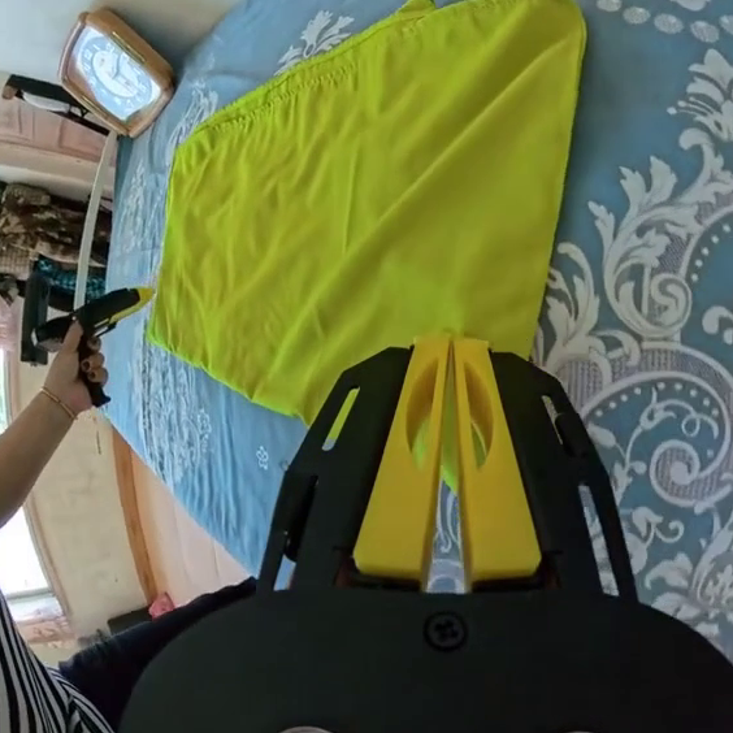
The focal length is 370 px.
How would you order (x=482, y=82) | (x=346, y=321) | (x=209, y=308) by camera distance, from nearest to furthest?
1. (x=482, y=82)
2. (x=346, y=321)
3. (x=209, y=308)

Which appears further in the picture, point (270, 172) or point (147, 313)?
point (147, 313)

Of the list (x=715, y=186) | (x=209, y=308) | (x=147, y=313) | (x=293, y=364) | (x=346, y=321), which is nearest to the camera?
(x=715, y=186)

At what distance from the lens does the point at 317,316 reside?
289mm

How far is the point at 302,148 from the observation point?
33.4 cm

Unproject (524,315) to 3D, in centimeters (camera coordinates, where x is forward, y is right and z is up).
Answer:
(19.0, 8.8, 2.9)

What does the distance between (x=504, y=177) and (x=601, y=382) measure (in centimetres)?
13.2

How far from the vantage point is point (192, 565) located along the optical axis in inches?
91.10

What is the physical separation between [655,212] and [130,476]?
12.627 feet

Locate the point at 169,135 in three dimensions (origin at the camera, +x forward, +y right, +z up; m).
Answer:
(0.686, -0.479, 0.505)

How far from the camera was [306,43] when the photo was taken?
1.160 ft

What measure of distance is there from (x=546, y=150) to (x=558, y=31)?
93mm

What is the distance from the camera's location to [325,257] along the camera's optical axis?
0.993 feet

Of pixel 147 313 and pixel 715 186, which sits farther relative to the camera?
pixel 147 313

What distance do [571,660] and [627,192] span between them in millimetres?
209

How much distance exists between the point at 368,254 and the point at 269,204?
0.19 m

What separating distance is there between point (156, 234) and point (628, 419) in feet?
2.69

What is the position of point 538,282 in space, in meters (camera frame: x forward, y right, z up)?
(0.184, 0.095, 0.047)

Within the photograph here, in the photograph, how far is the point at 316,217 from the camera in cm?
31.2

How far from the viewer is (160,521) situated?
2.68m

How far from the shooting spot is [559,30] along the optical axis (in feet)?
0.48

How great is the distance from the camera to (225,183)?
1.447ft

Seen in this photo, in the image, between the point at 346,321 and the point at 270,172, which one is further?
the point at 270,172
